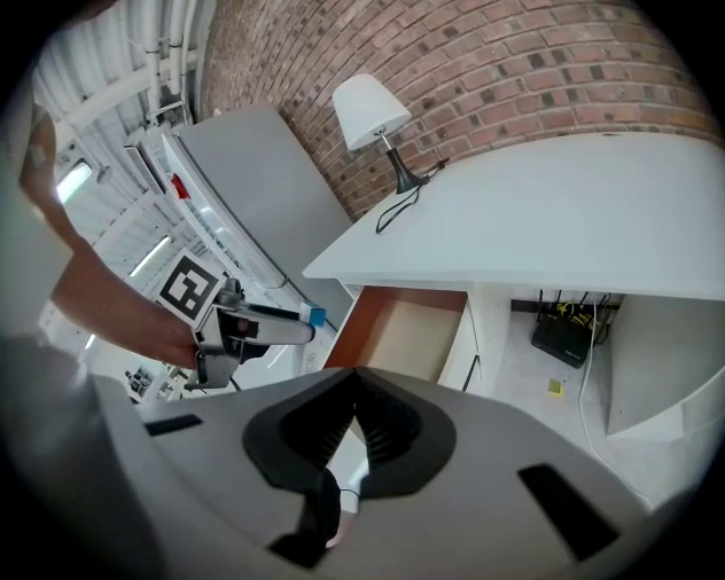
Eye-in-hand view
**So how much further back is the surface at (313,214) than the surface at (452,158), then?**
Depth-wise, the surface at (313,214) exceeds the surface at (452,158) by 30.2 cm.

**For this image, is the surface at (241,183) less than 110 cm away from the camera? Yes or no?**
Yes.

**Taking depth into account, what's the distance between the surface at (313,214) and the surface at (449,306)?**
From the surface at (313,214) to the surface at (449,306) it is 74.1 cm.

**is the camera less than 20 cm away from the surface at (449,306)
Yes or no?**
No.

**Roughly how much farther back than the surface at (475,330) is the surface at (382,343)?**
Relative to the camera, the surface at (382,343) is deeper than the surface at (475,330) by 19.4 cm.

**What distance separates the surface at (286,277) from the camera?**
From the look of it, the surface at (286,277) is 73.0 cm from the camera.

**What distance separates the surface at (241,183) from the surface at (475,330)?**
The distance separating the surface at (241,183) and the surface at (475,330) is roughly 91.8 cm.

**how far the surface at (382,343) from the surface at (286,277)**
Going straight from the surface at (382,343) to the surface at (286,277) covers 51.4 cm.

